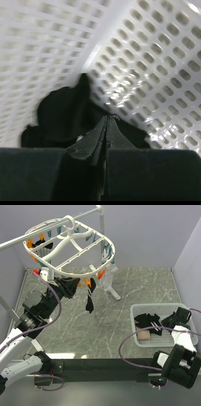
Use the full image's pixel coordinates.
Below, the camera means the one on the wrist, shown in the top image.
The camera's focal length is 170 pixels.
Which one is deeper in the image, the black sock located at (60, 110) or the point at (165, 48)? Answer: The black sock located at (60, 110)
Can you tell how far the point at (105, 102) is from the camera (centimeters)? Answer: 17.8 cm
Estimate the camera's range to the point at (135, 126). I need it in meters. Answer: 0.168 m
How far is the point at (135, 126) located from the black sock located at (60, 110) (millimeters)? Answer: 80 mm
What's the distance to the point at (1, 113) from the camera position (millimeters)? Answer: 165 mm
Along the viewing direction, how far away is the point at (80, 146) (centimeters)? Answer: 8.2 cm
